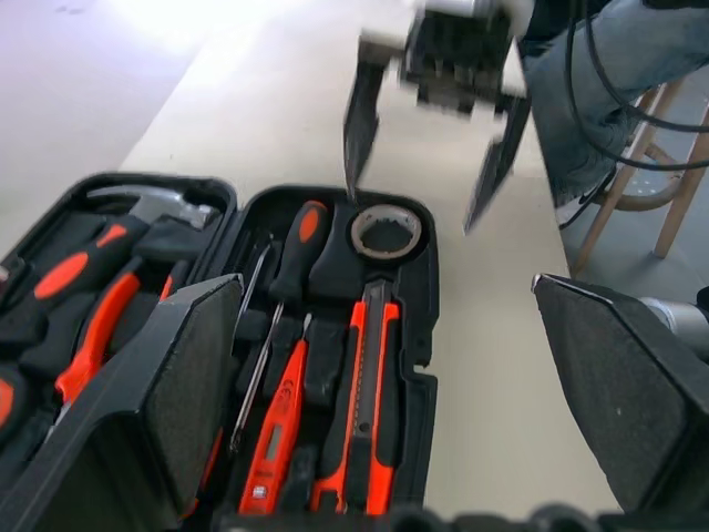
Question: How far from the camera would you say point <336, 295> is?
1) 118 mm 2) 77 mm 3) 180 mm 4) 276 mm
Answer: 4) 276 mm

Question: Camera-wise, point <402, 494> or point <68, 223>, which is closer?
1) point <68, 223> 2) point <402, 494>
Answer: 2) point <402, 494>

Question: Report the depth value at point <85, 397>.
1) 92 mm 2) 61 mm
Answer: 2) 61 mm

